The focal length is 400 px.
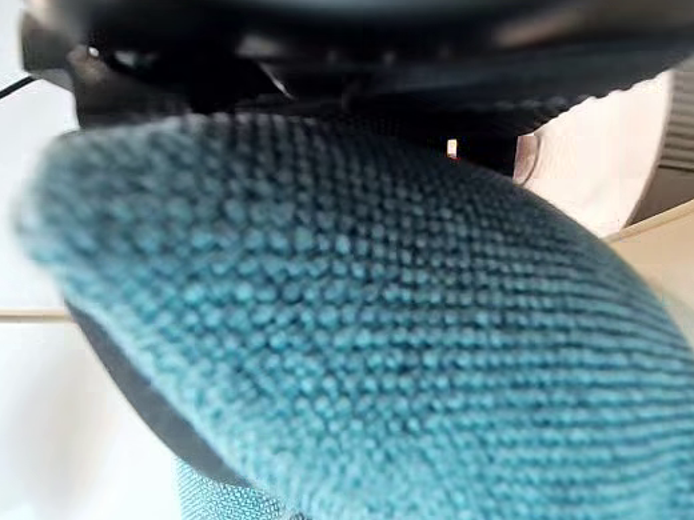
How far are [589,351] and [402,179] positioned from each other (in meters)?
0.042

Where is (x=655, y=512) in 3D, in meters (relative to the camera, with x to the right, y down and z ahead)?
(0.054, 0.044, 0.067)

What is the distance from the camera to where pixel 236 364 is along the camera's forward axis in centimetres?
5.5

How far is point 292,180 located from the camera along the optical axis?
5.5 cm

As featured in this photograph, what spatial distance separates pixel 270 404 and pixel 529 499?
0.041 meters

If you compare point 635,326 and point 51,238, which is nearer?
point 51,238

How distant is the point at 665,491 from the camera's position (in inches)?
2.65

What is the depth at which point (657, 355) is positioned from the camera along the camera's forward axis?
7.0cm

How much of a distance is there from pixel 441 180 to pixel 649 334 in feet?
0.156

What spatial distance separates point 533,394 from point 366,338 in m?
0.028

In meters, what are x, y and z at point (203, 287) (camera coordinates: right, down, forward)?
(-0.018, 0.003, 0.052)

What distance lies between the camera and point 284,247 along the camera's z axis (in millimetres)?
54

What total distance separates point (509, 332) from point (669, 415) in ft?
0.120

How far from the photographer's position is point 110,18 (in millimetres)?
52

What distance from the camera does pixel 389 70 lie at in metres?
0.056

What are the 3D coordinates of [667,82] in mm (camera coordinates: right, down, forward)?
(411, -228, 482)

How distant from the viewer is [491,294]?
62 mm

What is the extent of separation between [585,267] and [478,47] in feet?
0.138

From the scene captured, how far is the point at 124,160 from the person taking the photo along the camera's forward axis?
50 mm
